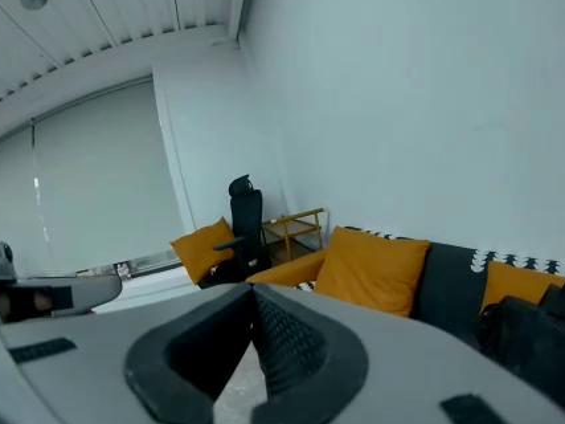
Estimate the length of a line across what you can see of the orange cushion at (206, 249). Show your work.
Actual span ≈ 46.8 cm
Opposite edges: (183, 263), (232, 234)
Apparent span = sqrt((232 - 183)^2 + (263 - 234)^2) = 57 px
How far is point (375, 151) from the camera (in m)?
0.789
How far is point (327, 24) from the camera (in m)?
0.791
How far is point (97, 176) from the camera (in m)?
1.785
